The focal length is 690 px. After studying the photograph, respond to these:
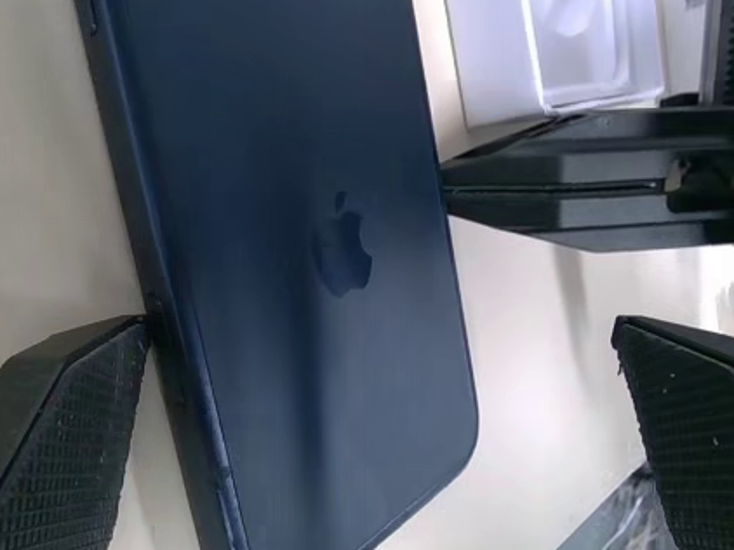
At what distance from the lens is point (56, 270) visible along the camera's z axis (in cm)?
9.1

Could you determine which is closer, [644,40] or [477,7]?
[477,7]

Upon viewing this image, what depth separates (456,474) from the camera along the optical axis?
5.99 inches

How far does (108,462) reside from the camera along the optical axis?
82mm

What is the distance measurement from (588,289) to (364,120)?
0.126 metres

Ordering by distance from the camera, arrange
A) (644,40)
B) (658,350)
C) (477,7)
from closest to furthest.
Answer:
(658,350) < (477,7) < (644,40)

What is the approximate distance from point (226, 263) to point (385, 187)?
4.2 centimetres

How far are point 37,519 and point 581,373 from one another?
189 mm

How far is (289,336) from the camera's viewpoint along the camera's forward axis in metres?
0.112

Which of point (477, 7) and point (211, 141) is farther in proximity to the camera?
point (477, 7)

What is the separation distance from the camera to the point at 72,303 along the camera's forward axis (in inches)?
3.63

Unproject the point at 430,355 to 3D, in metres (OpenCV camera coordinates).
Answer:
(0.013, 0.017, 0.144)

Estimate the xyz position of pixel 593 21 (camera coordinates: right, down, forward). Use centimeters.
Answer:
(7.2, -8.1, 22.2)

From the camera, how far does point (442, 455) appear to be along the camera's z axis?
0.483 feet

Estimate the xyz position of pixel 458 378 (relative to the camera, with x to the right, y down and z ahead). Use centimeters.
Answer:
(2.0, 2.3, 15.2)

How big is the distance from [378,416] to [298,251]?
3.7cm

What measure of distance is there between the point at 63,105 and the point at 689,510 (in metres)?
0.097

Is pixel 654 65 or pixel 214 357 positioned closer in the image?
pixel 214 357

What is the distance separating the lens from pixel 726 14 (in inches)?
6.37

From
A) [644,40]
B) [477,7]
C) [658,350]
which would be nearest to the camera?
[658,350]

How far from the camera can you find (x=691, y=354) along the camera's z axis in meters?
0.085

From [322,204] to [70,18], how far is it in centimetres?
4.9

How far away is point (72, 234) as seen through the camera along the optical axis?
0.092m
